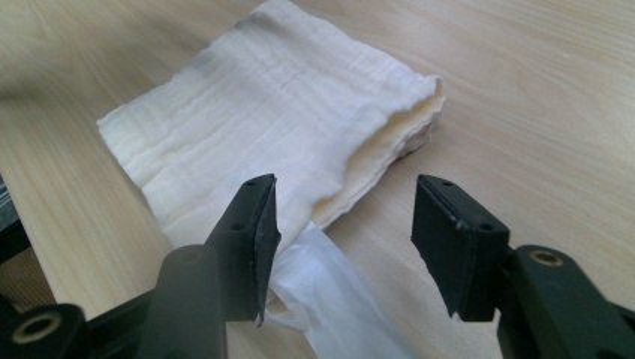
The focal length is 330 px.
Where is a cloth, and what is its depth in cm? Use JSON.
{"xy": [285, 118], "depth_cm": 17.4}
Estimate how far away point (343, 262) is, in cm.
11.9
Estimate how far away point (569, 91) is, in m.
0.17
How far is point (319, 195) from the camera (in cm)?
14.2
